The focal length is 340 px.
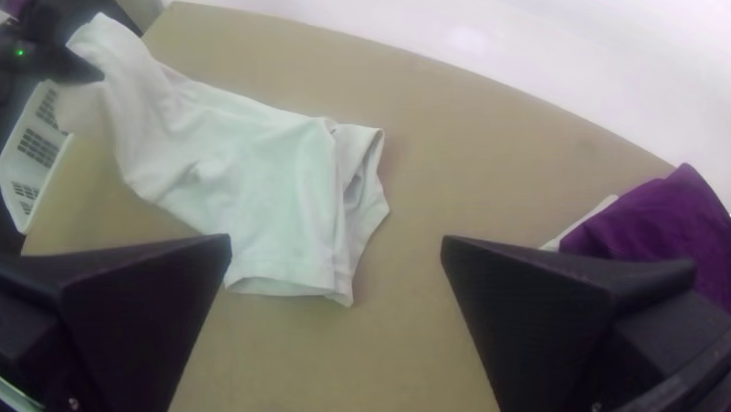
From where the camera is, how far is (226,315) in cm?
40.4

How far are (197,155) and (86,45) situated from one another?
241 millimetres

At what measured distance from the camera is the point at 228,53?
0.526 meters

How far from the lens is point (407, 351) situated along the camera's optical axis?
1.221ft

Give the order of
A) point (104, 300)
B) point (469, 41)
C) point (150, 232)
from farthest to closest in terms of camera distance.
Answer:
point (469, 41) → point (150, 232) → point (104, 300)

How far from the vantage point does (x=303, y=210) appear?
382 millimetres

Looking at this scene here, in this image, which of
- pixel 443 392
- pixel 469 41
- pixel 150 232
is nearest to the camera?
pixel 443 392

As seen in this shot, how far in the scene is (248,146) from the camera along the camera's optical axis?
43.3 centimetres

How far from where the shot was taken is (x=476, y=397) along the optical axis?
1.133 feet

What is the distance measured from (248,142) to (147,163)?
0.177m

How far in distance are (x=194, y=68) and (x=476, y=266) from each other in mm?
615

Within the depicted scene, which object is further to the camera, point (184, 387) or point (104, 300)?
point (184, 387)

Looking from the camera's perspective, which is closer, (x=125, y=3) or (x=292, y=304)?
(x=292, y=304)

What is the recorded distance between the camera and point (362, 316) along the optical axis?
39.0 centimetres

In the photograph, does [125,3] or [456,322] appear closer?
[456,322]

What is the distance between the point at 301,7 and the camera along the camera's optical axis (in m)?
0.676

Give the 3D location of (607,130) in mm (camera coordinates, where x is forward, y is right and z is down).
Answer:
(407, 366, -96)

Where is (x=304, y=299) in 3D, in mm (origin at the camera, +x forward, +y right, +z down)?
(402, -72, 115)

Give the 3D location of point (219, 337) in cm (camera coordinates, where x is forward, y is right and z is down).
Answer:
(39.8, -18.6, 17.9)

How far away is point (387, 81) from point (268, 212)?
0.825 ft

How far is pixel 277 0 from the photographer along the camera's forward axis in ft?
2.237

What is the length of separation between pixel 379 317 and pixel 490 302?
321 mm

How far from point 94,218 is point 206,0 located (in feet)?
2.335
